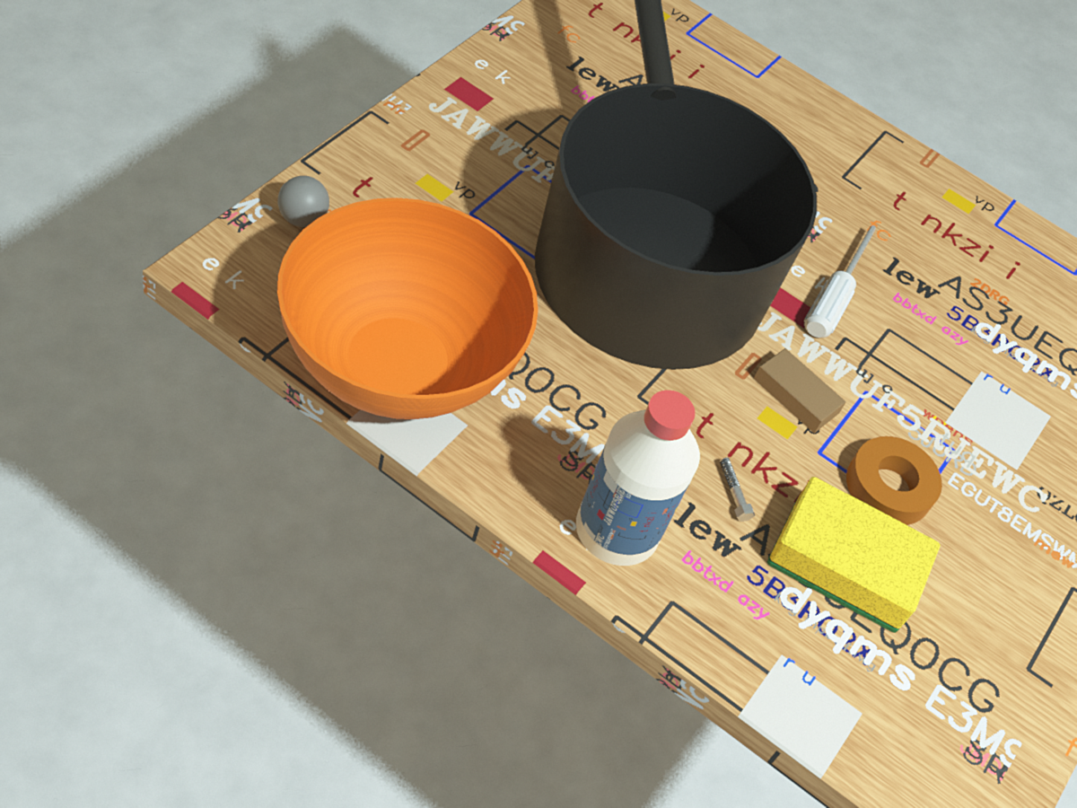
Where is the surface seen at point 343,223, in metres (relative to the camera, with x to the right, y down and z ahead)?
(-0.143, -0.132, 1.027)

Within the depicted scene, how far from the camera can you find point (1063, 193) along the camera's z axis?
2.26 meters

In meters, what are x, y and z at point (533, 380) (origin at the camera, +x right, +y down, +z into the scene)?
(-0.004, -0.018, 1.058)

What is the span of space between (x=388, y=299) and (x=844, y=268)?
0.40 meters

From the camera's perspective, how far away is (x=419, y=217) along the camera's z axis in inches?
41.18

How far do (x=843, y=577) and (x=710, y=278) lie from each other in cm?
22.9

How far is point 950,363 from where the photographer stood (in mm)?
1151

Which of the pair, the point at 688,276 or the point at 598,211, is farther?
the point at 598,211

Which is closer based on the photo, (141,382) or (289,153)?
(141,382)

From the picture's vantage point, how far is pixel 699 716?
1590 mm

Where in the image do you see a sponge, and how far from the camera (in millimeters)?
[854,555], 977 millimeters

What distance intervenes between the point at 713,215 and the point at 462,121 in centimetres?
23.0

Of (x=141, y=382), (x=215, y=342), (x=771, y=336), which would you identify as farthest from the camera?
(x=141, y=382)

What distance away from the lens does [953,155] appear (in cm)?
226.3

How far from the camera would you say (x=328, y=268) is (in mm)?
1036

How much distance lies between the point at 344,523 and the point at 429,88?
0.61m

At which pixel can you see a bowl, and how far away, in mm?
[406, 306], 1067 mm

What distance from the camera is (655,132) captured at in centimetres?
114.7

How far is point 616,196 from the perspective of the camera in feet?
3.89
